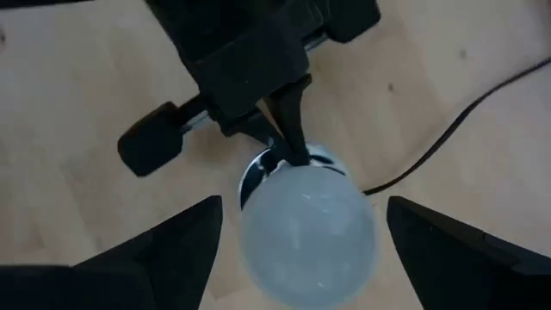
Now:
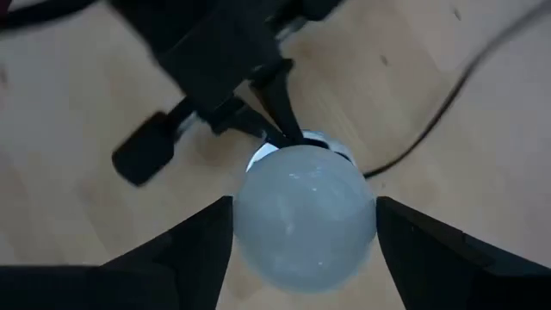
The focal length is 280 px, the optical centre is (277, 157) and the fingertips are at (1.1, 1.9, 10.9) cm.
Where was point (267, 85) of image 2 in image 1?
[281, 98]
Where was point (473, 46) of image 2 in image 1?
[477, 84]
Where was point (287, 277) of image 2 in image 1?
[287, 287]
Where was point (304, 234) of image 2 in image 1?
[309, 250]
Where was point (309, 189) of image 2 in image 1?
[319, 210]
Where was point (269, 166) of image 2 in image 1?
[280, 185]
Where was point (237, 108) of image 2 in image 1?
[250, 115]
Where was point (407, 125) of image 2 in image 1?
[403, 151]
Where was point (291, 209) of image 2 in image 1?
[300, 224]
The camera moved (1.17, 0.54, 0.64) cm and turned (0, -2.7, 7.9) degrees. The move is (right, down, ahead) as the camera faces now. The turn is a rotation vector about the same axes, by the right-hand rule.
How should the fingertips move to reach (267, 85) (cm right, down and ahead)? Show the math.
Match in image 1: (281, 98)
Lens distortion: small
Without the rotation = (281, 98) rotated by (0, 2.7, -7.9) degrees = (286, 97)
Shift in x = 286 - 267 = 19 px
Pixels from centre = 286 - 277 = 9 px
Depth = (focal length × move right - pixels from centre × move ahead) / shift = (280 × 1.17 - 9 × 0.64) / 19 = (327.6 - 5.76) / 19 = 321.84 / 19 = 16.9 cm
Right of the camera = (x - centre x) × depth / focal length = (267 - 277) × 16.9 / 280 = -0.6 cm
Down from the camera = (y - centre y) × depth / focal length = (85 - 157) × 16.9 / 280 = -4.3 cm
From the fingertips = (right, down, depth) - fingertips = (-0.6, -4.3, 16.9) - (1.1, 1.9, 10.9) = (-1.7, -6.2, 6.0) cm
Would the fingertips close on that exact spot? no
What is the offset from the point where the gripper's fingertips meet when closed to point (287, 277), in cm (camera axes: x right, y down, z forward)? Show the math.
Match in image 1: (287, 287)
Lens distortion: small
Without the rotation = (287, 287) rotated by (0, 2.7, -7.9) degrees = (318, 284)
Shift in x = 318 - 287 = 31 px
Pixels from centre = 318 - 277 = 41 px
Depth = (focal length × move right - pixels from centre × move ahead) / shift = (280 × 1.17 - 41 × 0.64) / 31 = (327.6 - 26.24) / 31 = 301.36 / 31 = 9.7 cm
Right of the camera = (x - centre x) × depth / focal length = (287 - 277) × 9.7 / 280 = 0.3 cm
Down from the camera = (y - centre y) × depth / focal length = (277 - 157) × 9.7 / 280 = 4.2 cm
From the fingertips = (right, down, depth) - fingertips = (0.3, 4.2, 9.7) - (1.1, 1.9, 10.9) = (-0.8, 2.3, -1.2) cm
Would the fingertips close on that exact spot? no
